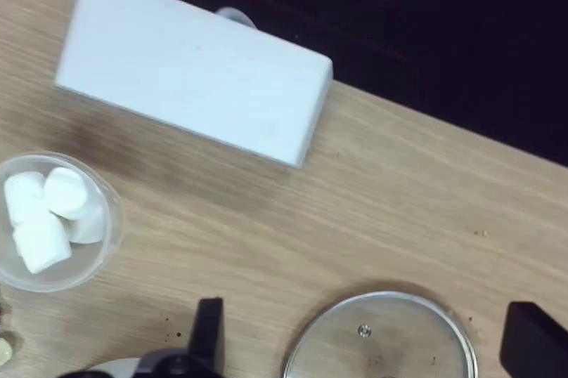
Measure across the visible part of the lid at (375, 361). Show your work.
Real size ≈ 16.6 cm
Endpoints: (285, 365), (474, 357)
Apparent size = √((474 - 285)² + (365 - 357)²) = 189 px
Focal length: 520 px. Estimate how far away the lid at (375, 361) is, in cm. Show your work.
Depth = focal length · real size / apparent size = 520 · 16.6 / 189 = 45.7 cm
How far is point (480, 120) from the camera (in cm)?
120.5
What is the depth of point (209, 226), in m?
0.409
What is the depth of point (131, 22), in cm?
32.3
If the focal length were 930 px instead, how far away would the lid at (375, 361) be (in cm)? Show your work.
Depth = focal length · real size / apparent size = 930 · 16.6 / 189 = 81.7 cm
